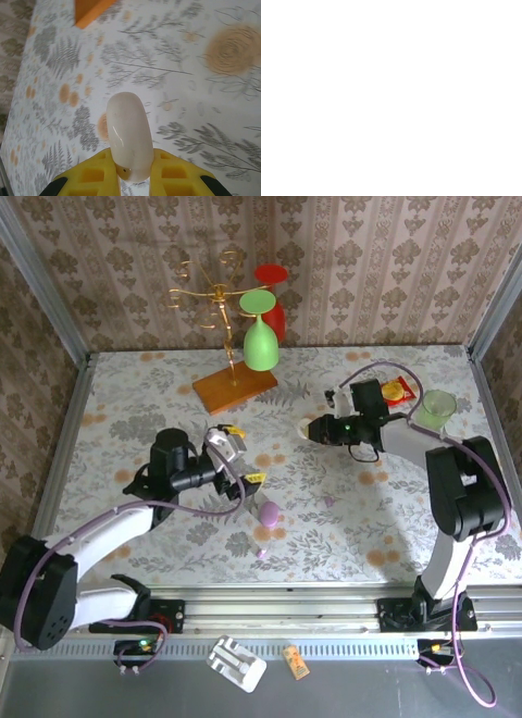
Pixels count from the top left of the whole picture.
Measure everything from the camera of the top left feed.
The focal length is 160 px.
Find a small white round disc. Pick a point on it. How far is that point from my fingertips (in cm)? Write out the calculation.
Where the fingertips would meet: at (133, 158), depth ≈ 9.3 cm
Small white round disc: at (125, 135), depth ≈ 7.1 cm
Ahead = object depth - fingertip depth = 7.1 - 9.3 = -2.2 cm
Right of the fingertips ≈ -0.4 cm
Down from the fingertips ≈ -1.9 cm
Straight-line distance = sqrt(ahead^2 + right^2 + down^2) = sqrt((-2.2)^2 + (-0.4)^2 + (-1.9)^2) = 2.9 cm
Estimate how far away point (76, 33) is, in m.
0.323
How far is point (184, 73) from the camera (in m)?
0.165
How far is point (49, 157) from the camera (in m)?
0.330
